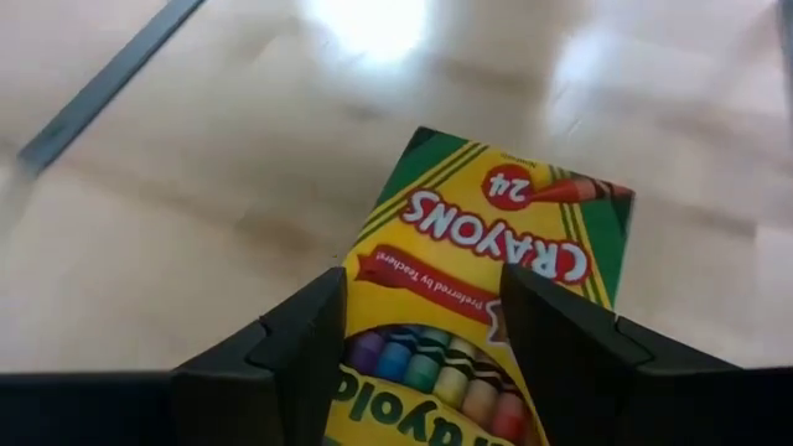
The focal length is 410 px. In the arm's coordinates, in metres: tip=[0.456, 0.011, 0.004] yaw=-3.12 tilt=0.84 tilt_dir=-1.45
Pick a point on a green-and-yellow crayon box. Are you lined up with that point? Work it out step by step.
Green-and-yellow crayon box: pixel (496, 249)
Spot straight below the gripper: (434, 297)
Gap right in the image ≈ 0.018 m
Gap up in the image ≈ 0.014 m
Image right, in the arm's axes = (cos(yaw), sin(yaw)) = (cos(-3.12), sin(-3.12)) = (-1.000, -0.022)
Image up, in the arm's axes = (-sin(yaw), cos(yaw)) = (0.022, -1.000)
Move = gap right · image right + gap up · image up = 0.018 · (-1.000, -0.022) + 0.014 · (0.022, -1.000) = (-0.018, -0.014) m
Target = tip + move = (0.456, 0.011) + (-0.018, -0.014) = (0.438, -0.003) m
Length of the move = √((-0.018)² + (-0.014)²) = 0.023 m
Lined up (within 0.02 m)? 0.023 ≥ 0.02, so no
